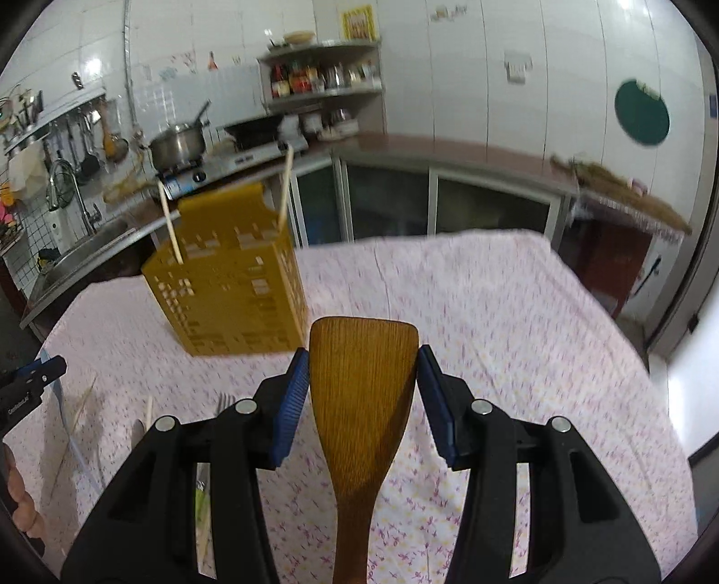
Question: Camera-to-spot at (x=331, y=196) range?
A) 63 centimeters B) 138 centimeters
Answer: B

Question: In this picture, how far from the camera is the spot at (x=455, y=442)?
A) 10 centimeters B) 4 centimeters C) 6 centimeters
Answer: C

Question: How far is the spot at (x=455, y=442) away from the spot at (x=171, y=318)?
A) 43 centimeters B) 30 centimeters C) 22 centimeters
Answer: B

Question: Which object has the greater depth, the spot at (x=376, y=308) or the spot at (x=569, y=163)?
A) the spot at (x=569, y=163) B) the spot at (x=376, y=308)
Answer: A

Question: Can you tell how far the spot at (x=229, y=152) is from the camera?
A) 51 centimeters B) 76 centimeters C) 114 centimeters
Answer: C

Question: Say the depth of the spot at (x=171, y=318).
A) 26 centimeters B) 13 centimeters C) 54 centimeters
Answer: A

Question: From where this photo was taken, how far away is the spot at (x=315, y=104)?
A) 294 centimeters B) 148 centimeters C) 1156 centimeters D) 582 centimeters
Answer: B

